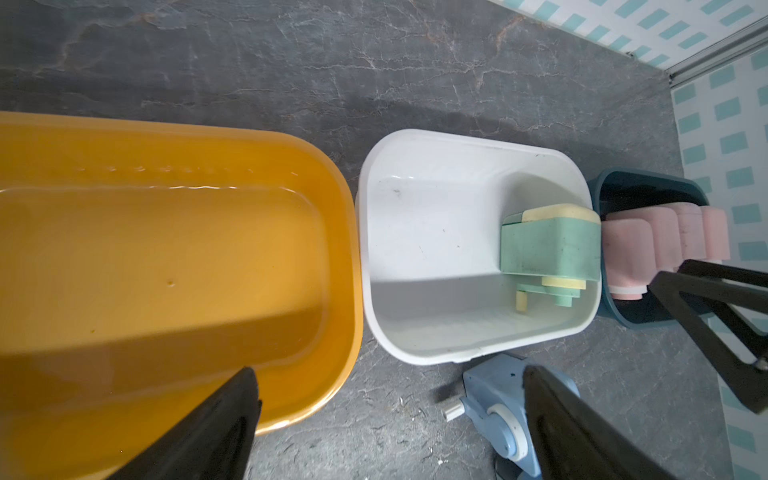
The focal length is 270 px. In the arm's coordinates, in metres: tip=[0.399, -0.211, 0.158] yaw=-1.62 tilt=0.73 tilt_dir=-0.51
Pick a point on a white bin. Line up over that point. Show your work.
White bin: pixel (441, 184)
Spot straight below the gripper: (328, 330)
Error right in the image ≈ 0.114 m
Error up in the image ≈ 0.128 m
Image right, in the arm's axes = (cos(yaw), sin(yaw)) = (cos(-1.62), sin(-1.62)) = (-0.049, -0.999)
Image up, in the arm's axes = (-sin(yaw), cos(yaw)) = (0.999, -0.049)
Move = error right * image right + error up * image up = 0.114 * (-0.049, -0.999) + 0.128 * (0.999, -0.049) = (0.122, -0.120) m
Target = tip + move = (0.399, -0.211) + (0.122, -0.120) = (0.521, -0.331) m
Length of the move = sqrt(0.122^2 + (-0.120)^2) = 0.171 m
Already lined up (within 0.02 m)? 0.171 >= 0.02, so no
